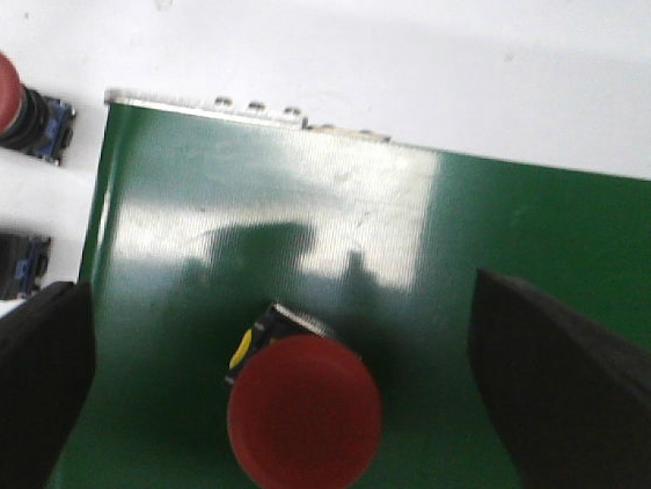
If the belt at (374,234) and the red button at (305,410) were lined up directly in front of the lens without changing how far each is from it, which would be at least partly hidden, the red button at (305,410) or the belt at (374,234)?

The belt.

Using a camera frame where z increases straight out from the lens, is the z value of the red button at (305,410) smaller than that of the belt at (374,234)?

Yes.

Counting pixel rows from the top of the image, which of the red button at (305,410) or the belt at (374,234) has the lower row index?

The belt.

